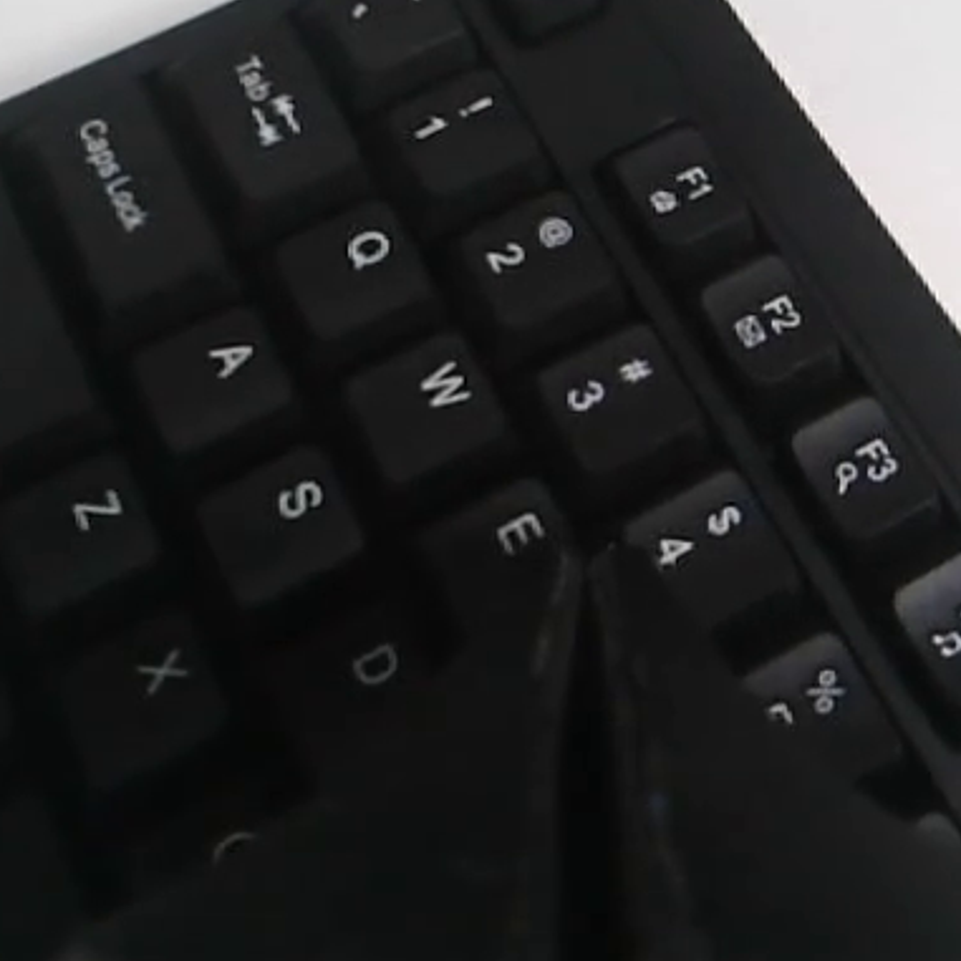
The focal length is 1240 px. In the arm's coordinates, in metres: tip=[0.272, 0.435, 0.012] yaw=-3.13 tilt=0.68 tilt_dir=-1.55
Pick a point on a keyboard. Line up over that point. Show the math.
Keyboard: pixel (263, 308)
Where the gripper would land: (580, 712)
Gap right in the image ≈ -0.036 m
Gap up in the image ≈ 0.044 m
Image right, in the arm's axes = (cos(yaw), sin(yaw)) = (cos(-3.13), sin(-3.13)) = (-1.000, -0.012)
Image up, in the arm's axes = (-sin(yaw), cos(yaw)) = (0.012, -1.000)
Move = gap right × image right + gap up × image up = -0.036 × (-1.000, -0.012) + 0.044 × (0.012, -1.000) = (0.037, -0.044) m
New position = tip + move = (0.272, 0.435) + (0.037, -0.044) = (0.309, 0.391) m
Distance to move = √(0.037² + (-0.044)²) = 0.057 m
Lined up before the move (within 0.02 m)? 0.057 ≥ 0.02, so no
